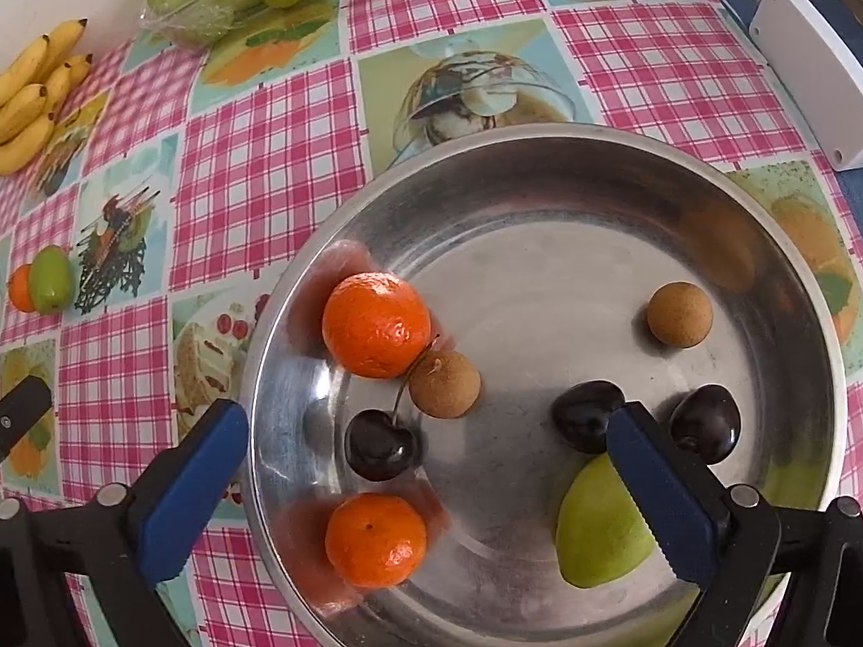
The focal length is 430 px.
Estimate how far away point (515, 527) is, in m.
0.147
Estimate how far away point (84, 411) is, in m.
0.204
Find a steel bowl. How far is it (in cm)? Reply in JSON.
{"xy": [535, 238], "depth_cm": 18.0}
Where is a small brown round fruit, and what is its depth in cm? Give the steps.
Location: (445, 384)
Edges: (419, 360), (468, 409)
Apparent size = √((468 − 419)² + (409 − 360)²) = 69 px
Actual size ≈ 2.5 cm
Distance from the camera = focal length × actual size / apparent size = 430 × 2.5 / 69 = 15.6 cm
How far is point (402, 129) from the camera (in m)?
0.215
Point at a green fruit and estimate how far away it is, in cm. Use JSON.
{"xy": [606, 537], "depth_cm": 11.0}
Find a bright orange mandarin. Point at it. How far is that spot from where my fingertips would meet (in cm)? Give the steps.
Where the fingertips would meet: at (427, 394), depth ≈ 12.9 cm
Bright orange mandarin: at (374, 318), depth ≈ 15.0 cm
Forward = object depth − fingertip depth = 15.0 − 12.9 = 2.1 cm
Right of the fingertips ≈ -1.8 cm
Down from the fingertips ≈ -2.2 cm
Straight-line distance = √(forward² + right² + down²) = √(2.1² + (-1.8)² + (-2.2)²) = 3.5 cm
